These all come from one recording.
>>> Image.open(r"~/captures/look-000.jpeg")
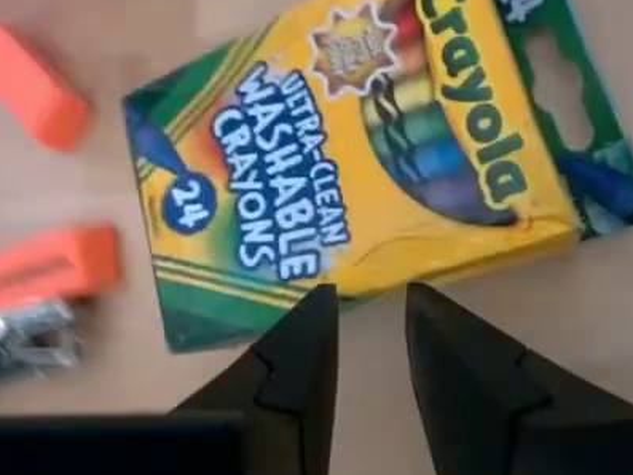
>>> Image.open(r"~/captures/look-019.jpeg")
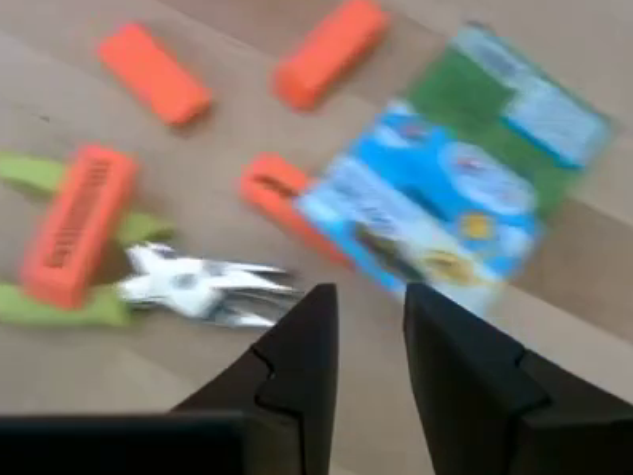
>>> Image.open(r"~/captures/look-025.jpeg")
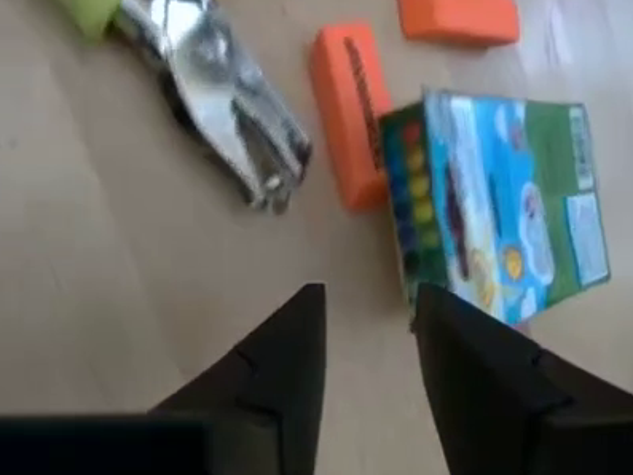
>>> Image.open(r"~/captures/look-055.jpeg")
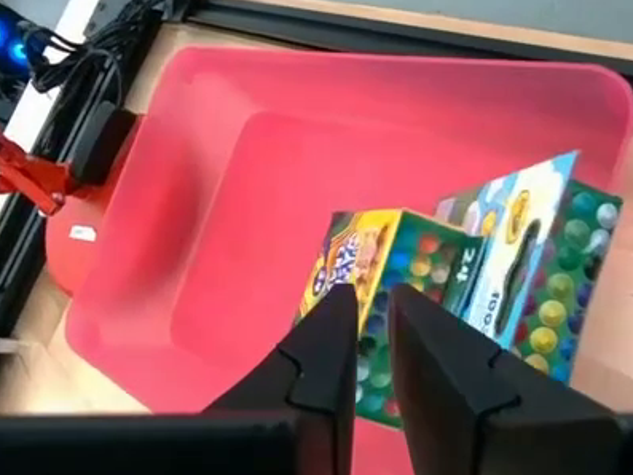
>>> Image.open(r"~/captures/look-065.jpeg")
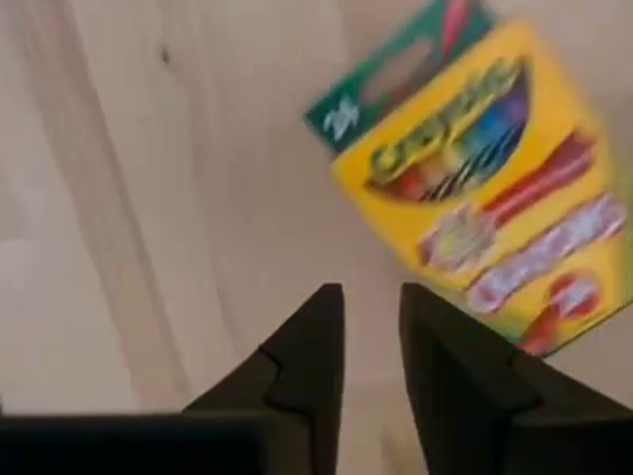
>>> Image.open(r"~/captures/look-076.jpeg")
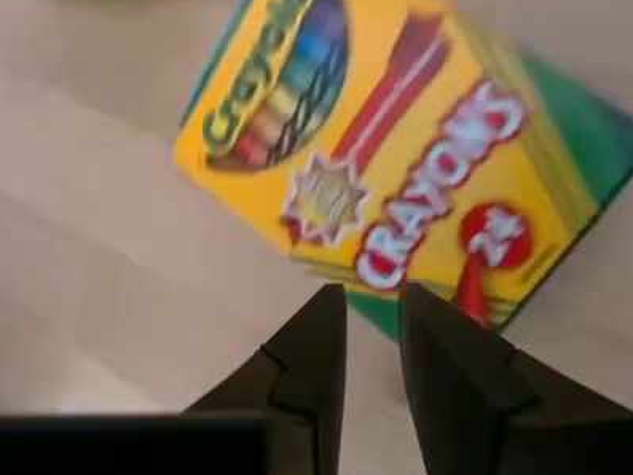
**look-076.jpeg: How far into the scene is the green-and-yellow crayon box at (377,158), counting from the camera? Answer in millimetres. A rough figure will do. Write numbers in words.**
one hundred twenty millimetres

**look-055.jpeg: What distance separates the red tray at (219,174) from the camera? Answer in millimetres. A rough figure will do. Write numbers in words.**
three hundred fifty-three millimetres

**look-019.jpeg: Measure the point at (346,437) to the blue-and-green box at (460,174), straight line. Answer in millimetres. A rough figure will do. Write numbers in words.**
one hundred seven millimetres

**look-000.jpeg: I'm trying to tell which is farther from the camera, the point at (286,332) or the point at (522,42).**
the point at (522,42)

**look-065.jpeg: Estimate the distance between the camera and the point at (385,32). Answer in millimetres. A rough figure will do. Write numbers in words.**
one hundred seventy millimetres

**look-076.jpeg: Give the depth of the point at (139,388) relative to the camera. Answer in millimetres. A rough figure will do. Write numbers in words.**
one hundred ninety-seven millimetres

